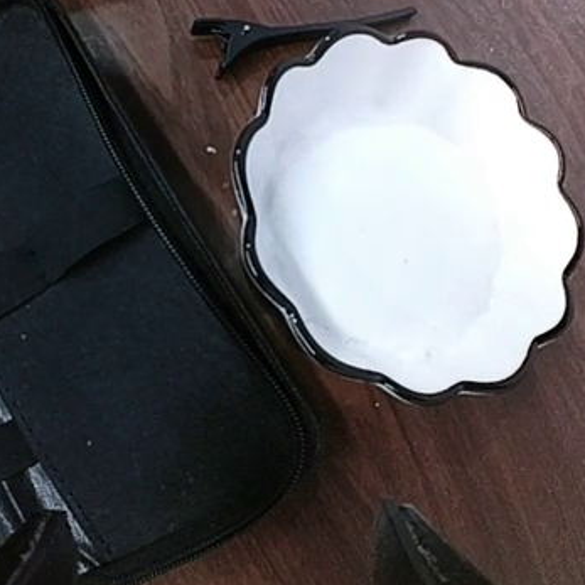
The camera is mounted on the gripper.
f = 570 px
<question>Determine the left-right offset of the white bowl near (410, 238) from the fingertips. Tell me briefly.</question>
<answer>Looks like 7.6 centimetres right.</answer>
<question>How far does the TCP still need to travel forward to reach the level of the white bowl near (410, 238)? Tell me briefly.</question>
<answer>Around 13.9 centimetres forward.</answer>
